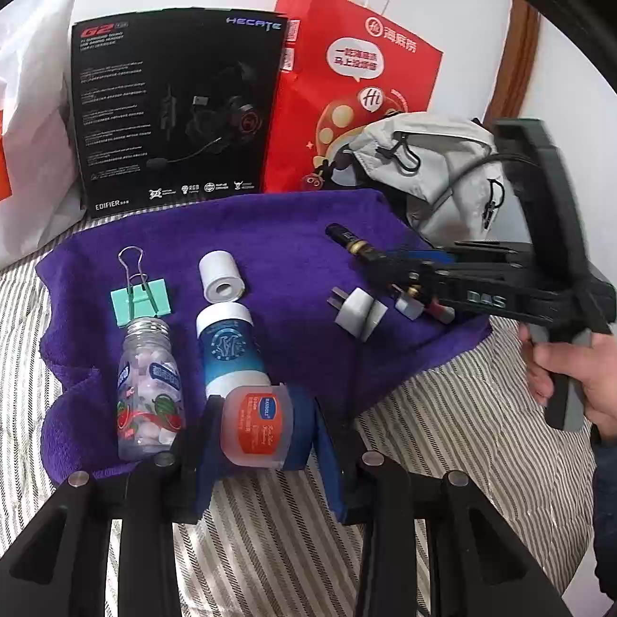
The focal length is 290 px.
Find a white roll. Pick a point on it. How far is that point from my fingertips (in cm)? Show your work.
Where the fingertips would meet: at (266, 405), depth: about 13.1 cm
White roll: at (222, 277), depth: about 20.0 cm
Ahead = object depth - fingertip depth = 20.0 - 13.1 = 6.9 cm
Right of the fingertips: about -3.1 cm
Down from the fingertips: about -7.0 cm
Total distance = sqrt(ahead^2 + right^2 + down^2) = sqrt(6.9^2 + (-3.1)^2 + (-7.0)^2) = 10.3 cm
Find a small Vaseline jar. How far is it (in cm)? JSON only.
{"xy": [255, 425], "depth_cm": 10.4}
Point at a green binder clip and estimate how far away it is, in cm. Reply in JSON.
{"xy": [139, 298], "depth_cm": 19.3}
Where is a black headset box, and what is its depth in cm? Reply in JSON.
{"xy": [173, 109], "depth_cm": 21.6}
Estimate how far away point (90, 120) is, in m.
0.187
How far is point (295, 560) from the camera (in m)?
0.123
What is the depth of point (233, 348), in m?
0.156
